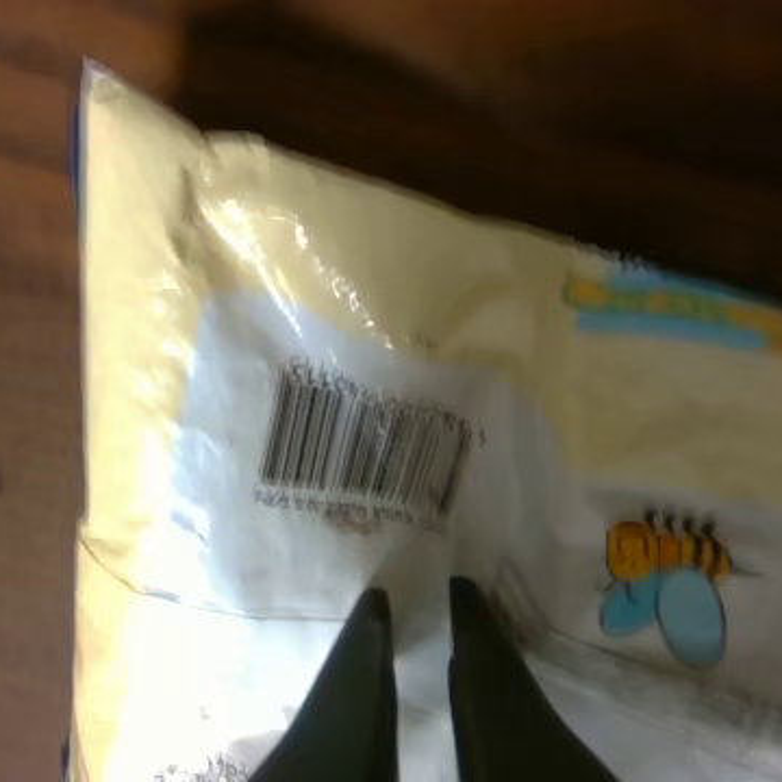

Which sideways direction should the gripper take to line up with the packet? Right
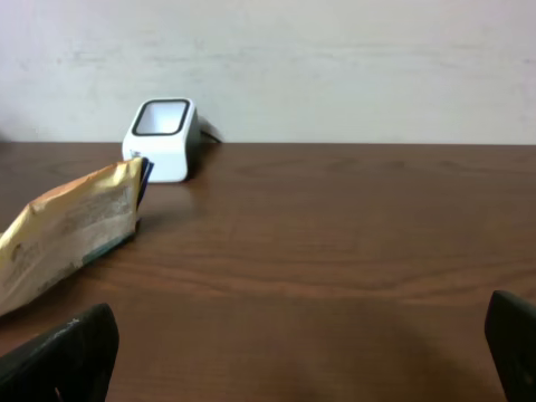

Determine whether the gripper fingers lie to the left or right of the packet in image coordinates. Right
